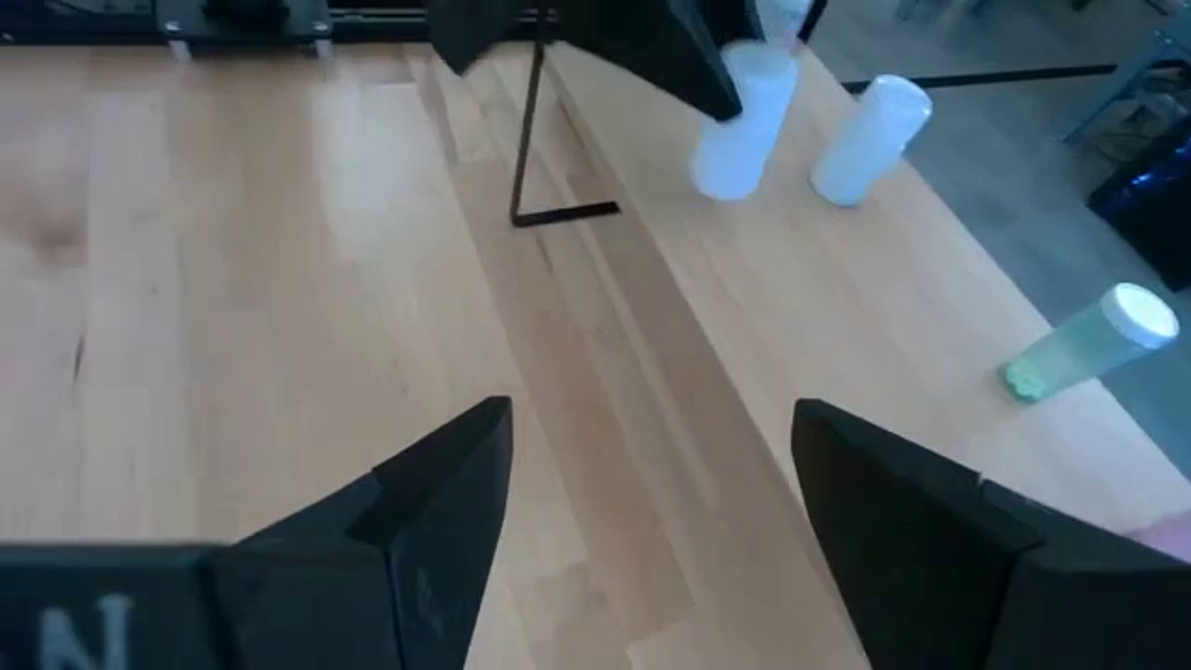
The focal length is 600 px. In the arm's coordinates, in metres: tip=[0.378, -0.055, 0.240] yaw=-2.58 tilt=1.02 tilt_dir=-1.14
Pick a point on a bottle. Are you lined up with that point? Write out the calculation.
Bottle: at (1126, 324)
Where the gripper would land, going straight down: (520, 656)
Error right in the picture ≈ 0.215 m
Error up in the picture ≈ 0.093 m
Picture right, in the arm's axes = (cos(yaw), sin(yaw)) = (cos(-2.58), sin(-2.58)) = (-0.846, -0.533)
Picture up, in the arm's axes = (-sin(yaw), cos(yaw)) = (0.533, -0.846)
Move = error right · picture right + error up · picture up = 0.215 · (-0.846, -0.533) + 0.093 · (0.533, -0.846) = (-0.132, -0.193) m
Goal = tip + move = (0.378, -0.055) + (-0.132, -0.193) = (0.246, -0.248) m
Distance to move = √((-0.132)² + (-0.193)²) = 0.234 m
Lined up (within 0.02 m)? 0.234 ≥ 0.02, so no
